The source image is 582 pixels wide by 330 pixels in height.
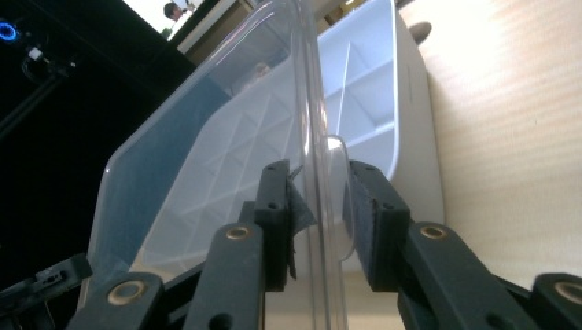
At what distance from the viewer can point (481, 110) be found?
0.230m

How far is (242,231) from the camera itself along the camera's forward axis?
7.0cm

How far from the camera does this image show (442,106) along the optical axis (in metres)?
0.257

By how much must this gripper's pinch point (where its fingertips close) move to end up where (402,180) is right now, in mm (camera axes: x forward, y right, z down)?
(41, 49, 2)

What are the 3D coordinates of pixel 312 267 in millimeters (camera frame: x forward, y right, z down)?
(82, 6, 28)

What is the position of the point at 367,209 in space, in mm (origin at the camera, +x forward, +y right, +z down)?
(78, 20, 12)

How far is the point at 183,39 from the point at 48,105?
77.2 centimetres

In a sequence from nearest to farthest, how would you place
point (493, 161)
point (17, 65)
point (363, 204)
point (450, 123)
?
1. point (363, 204)
2. point (493, 161)
3. point (450, 123)
4. point (17, 65)

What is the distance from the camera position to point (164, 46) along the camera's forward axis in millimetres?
1526

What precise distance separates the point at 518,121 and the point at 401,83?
0.088 meters

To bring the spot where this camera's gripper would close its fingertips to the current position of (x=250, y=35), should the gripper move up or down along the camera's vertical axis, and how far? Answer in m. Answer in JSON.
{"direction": "up", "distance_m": 0.092}

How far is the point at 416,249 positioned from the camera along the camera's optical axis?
6.3 cm

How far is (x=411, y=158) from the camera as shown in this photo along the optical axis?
174 mm

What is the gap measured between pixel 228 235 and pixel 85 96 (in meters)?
1.814

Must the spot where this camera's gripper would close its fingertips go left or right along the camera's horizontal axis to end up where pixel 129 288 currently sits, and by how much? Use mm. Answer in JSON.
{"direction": "left", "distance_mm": 40}

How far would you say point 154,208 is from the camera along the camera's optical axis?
285mm

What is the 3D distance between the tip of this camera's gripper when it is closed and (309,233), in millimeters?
31

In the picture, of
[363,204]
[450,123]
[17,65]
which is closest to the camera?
[363,204]

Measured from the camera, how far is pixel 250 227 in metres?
0.070

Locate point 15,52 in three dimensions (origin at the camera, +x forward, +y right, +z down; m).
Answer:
(1.405, -1.299, -0.528)

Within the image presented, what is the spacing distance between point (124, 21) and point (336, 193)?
1.749 metres

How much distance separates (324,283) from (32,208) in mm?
1929

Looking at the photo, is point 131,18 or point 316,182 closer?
point 316,182

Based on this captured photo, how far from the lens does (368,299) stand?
21.0cm

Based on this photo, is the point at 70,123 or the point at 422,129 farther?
the point at 70,123

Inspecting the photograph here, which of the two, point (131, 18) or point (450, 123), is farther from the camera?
point (131, 18)

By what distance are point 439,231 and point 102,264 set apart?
32.2 cm
